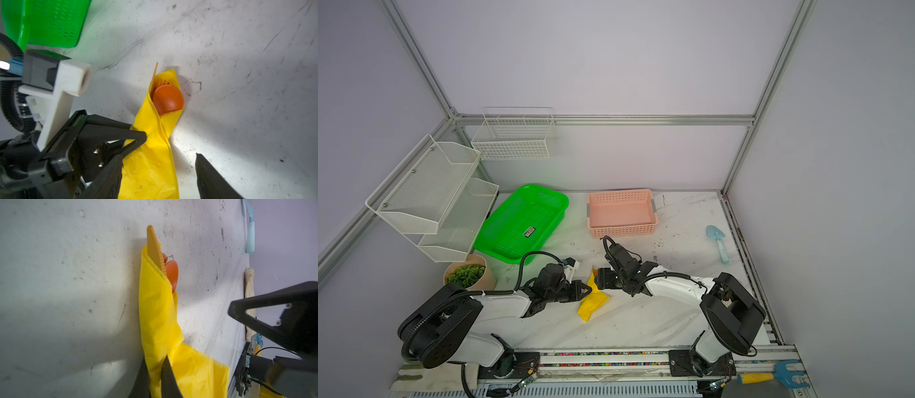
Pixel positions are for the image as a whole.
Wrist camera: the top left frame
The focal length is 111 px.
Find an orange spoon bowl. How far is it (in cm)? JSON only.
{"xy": [167, 99], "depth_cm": 14.1}
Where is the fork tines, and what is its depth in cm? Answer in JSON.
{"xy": [156, 81], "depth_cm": 14.6}
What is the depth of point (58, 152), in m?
0.101
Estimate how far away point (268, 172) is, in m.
0.108
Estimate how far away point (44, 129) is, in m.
0.107
